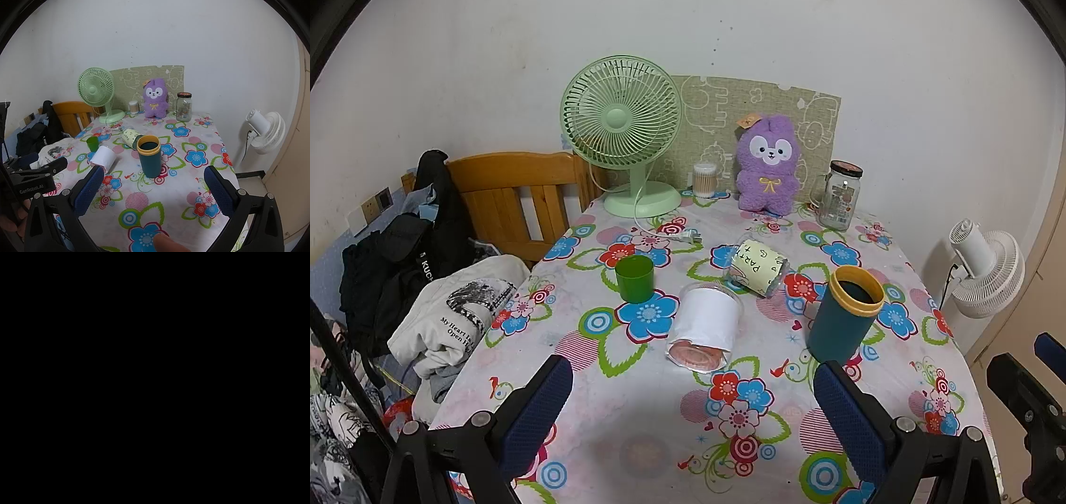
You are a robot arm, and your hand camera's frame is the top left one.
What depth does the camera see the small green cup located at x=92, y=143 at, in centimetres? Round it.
Approximately 41 centimetres.
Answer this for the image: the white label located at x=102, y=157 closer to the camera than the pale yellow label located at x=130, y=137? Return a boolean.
true
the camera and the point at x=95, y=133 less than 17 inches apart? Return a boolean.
false
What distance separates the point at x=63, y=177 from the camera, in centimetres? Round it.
The point at x=63, y=177 sits about 31 centimetres away.
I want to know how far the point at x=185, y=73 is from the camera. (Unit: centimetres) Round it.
60 centimetres, roughly.
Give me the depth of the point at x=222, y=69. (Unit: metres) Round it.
It's roughly 0.54 metres from the lens.
